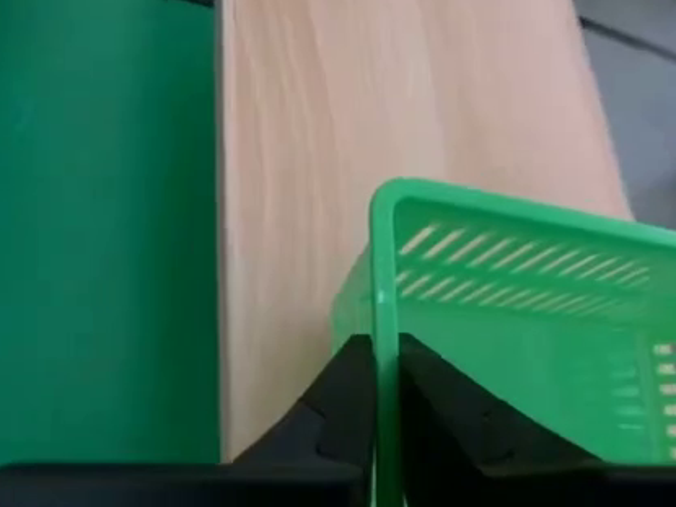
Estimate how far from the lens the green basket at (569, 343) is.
18.5 cm

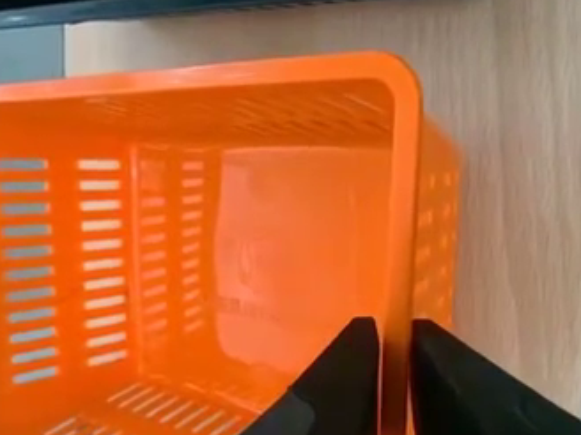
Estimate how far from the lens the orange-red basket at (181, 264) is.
20.7 cm

